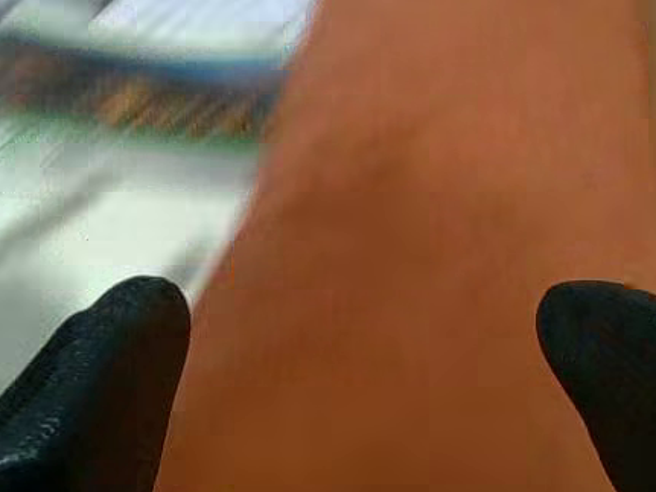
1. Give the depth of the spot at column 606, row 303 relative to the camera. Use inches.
approx. 3.4 in
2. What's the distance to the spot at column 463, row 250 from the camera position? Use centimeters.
approx. 25.0 cm
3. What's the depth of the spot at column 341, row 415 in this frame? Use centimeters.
approx. 21.4 cm
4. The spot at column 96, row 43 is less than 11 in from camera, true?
nope
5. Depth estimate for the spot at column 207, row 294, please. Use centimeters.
approx. 25.1 cm
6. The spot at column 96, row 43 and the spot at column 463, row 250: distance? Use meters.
approx. 0.354 m
